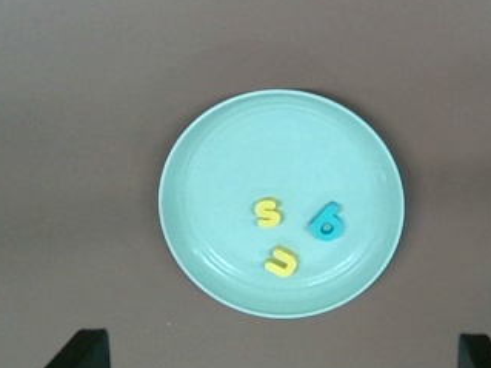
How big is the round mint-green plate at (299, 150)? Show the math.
True span ≈ 19.8 cm
Edge pixels: (159, 204), (404, 204)
Span in the image = 404 − 159 = 245 px
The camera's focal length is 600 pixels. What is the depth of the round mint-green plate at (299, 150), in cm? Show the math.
Distance from the camera = focal length × true span / span in the image = 600 × 19.8 / 245 = 48.5 cm
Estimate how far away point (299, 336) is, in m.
0.541
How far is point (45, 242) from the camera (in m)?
0.521
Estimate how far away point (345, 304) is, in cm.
53.0
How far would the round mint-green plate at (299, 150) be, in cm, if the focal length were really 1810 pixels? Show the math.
Distance from the camera = focal length × true span / span in the image = 1810 × 19.8 / 245 = 146.3 cm
